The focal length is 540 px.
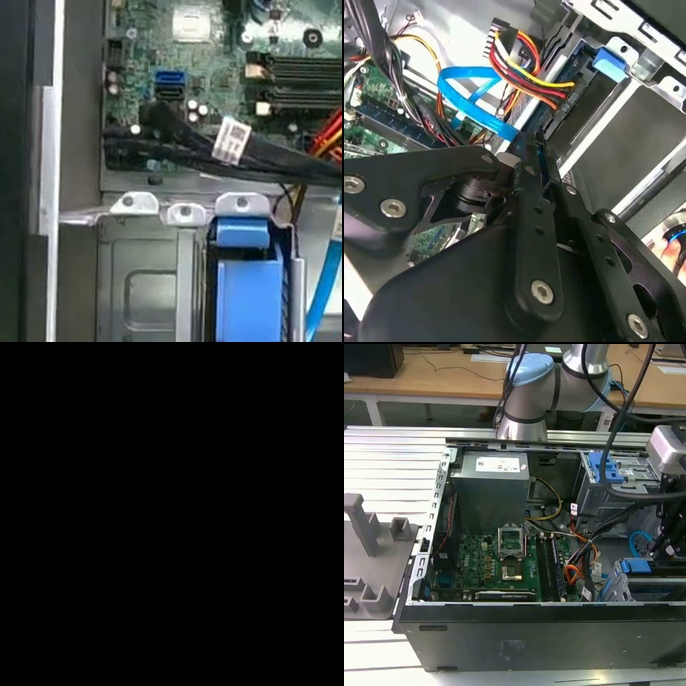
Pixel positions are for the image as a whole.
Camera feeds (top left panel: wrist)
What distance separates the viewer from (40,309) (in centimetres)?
16.6

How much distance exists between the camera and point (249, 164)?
0.799 feet

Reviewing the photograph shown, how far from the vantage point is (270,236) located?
0.592ft

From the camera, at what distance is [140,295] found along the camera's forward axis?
33.0cm

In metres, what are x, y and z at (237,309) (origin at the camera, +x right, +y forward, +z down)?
(0.021, 0.171, 0.044)

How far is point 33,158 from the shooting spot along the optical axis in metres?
0.17

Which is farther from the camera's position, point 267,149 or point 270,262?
point 267,149

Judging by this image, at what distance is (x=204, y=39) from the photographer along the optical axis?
317 millimetres

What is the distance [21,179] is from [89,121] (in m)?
0.13

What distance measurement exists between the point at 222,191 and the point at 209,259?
0.488 feet

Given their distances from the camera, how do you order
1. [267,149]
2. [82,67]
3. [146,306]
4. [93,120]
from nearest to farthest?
1. [267,149]
2. [82,67]
3. [93,120]
4. [146,306]

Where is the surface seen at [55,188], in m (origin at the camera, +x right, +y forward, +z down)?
(-0.034, 0.168, 0.005)

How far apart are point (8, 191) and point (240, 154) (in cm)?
11.1

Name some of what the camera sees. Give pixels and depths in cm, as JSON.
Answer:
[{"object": "blue-framed disk", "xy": [247, 297], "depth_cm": 17.1}]

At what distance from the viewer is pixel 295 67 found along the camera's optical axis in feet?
0.99

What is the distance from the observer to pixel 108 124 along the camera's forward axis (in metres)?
0.31

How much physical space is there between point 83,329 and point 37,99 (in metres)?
0.16
